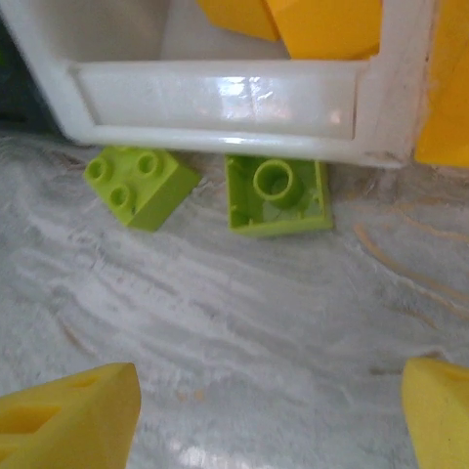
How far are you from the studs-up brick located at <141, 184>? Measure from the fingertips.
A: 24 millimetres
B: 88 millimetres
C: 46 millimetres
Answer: B
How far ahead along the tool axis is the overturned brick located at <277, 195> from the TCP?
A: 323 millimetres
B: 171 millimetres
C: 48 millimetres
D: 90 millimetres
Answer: C
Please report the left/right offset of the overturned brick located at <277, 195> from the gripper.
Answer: Right: 3 millimetres
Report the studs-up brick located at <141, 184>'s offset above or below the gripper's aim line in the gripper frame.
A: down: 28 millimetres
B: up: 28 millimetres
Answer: B
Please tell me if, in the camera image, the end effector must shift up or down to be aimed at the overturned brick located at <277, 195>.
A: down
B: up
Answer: B
